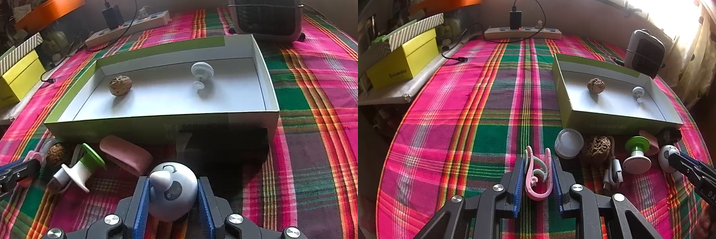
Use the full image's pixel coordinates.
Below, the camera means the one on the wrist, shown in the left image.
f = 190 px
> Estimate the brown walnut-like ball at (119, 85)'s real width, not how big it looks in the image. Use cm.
3.0
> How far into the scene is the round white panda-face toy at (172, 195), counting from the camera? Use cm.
11.2
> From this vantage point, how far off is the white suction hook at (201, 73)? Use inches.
8.1
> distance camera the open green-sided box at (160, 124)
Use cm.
14.8
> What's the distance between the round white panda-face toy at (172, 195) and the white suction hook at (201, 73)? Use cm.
14.4
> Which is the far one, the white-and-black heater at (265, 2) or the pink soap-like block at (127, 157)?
white-and-black heater
